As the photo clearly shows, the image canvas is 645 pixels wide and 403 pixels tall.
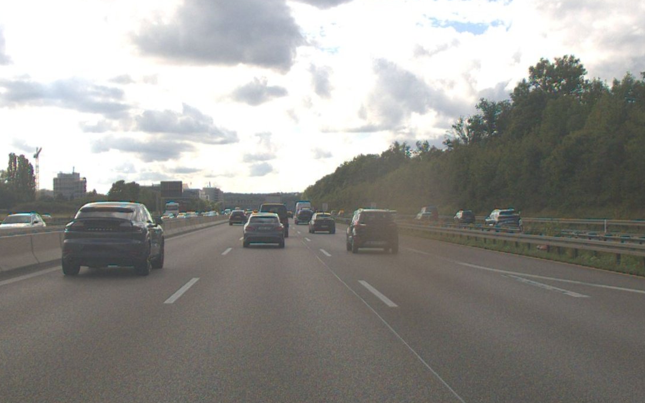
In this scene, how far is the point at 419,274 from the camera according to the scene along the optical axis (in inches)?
934

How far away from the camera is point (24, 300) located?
51.8ft

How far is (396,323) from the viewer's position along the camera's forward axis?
12759mm

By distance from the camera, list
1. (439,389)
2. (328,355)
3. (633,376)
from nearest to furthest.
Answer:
1. (439,389)
2. (633,376)
3. (328,355)

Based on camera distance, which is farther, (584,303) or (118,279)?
(118,279)

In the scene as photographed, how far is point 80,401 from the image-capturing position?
7.49 metres

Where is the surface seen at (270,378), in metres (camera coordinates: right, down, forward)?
(-0.48, 1.53, 8.62)

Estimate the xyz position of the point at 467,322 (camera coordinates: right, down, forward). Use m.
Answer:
(2.04, 1.63, 13.44)

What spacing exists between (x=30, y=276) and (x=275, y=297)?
24.1 ft

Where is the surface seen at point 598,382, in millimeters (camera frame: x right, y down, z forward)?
(2538, 1581, 8768)

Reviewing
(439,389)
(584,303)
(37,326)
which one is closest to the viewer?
(439,389)

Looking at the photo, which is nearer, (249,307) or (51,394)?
(51,394)

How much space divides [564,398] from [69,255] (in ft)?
45.4

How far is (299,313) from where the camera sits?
46.3ft

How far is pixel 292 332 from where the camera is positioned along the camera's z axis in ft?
39.2

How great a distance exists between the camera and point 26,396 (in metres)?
7.62

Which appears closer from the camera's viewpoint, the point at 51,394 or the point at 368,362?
the point at 51,394

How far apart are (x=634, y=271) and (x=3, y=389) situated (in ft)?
69.5

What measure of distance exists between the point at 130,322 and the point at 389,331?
3.50 m

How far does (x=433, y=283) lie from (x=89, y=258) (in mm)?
7349

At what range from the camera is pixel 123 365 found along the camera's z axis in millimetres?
9177

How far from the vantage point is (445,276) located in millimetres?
22546

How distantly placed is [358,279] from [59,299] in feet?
24.6
